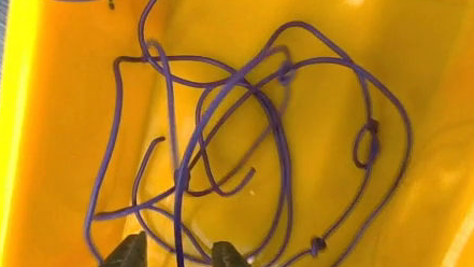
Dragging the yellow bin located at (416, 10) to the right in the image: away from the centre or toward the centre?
Away from the centre.
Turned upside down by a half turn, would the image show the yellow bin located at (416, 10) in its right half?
No.
